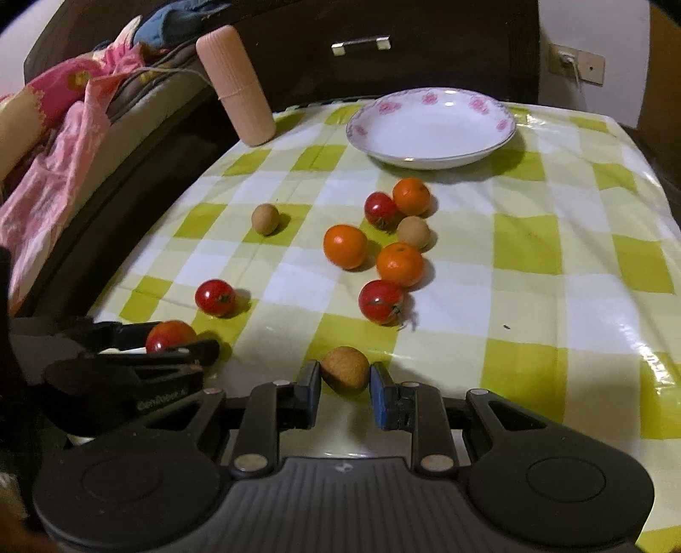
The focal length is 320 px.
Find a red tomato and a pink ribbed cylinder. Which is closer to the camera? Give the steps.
Red tomato: at (381, 298), depth ≈ 19.7 cm
Pink ribbed cylinder: at (223, 56), depth ≈ 30.0 cm
Compare the depths: 19.7 < 30.0
Closer: red tomato
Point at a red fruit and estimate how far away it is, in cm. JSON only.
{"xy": [216, 298], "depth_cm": 23.0}
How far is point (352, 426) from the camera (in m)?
0.174
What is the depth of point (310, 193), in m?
0.316
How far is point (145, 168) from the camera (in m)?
0.386
